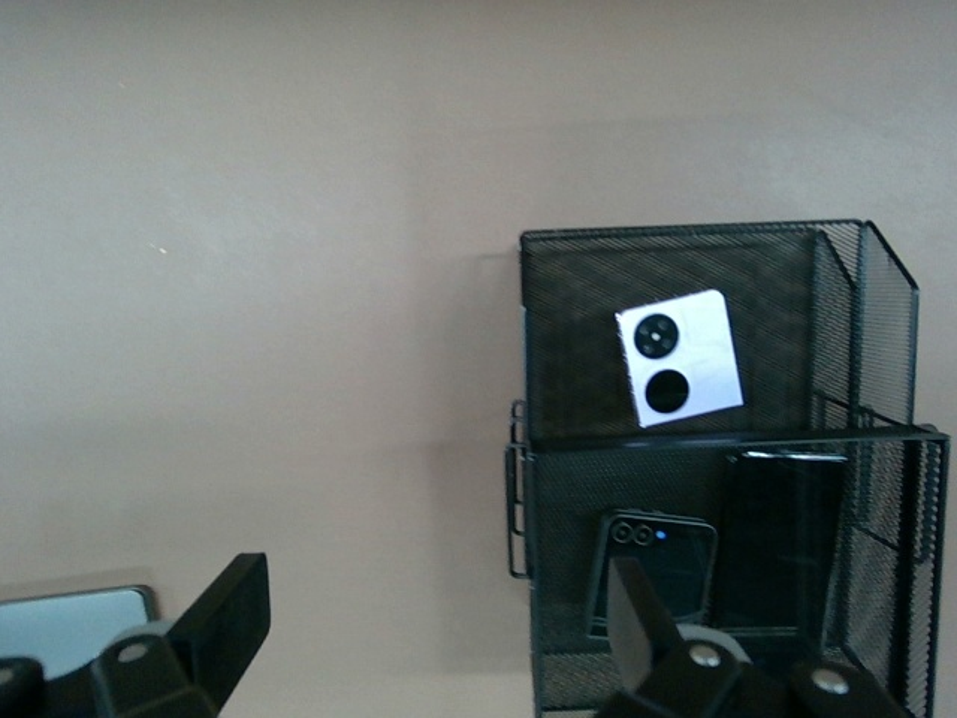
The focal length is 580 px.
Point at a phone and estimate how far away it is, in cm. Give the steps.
Pixel: (782, 497)
Edges: (718, 553), (831, 566)
Apparent span = sqrt((831 - 718)**2 + (566 - 553)**2) = 114 px
Real span ~ 7.2 cm
Depth = focal length * real span / apparent span = 580 * 7.2 / 114 = 36.6 cm
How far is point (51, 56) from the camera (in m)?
0.465
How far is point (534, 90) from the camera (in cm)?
45.8
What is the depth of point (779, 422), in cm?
48.5
